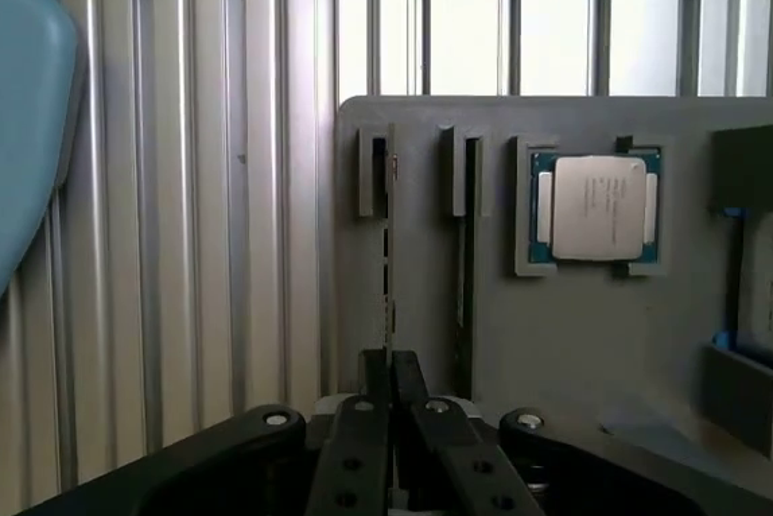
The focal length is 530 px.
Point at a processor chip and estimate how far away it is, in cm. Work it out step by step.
Location: (601, 190)
Opposite edges: (599, 156), (599, 260)
Apparent size = 260 - 156 = 104 px
Physical size ~ 4.2 cm
Depth = focal length * physical size / apparent size = 530 * 4.2 / 104 = 21.4 cm
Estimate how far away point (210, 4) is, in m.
0.231
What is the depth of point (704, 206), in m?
0.227
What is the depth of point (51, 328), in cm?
23.9
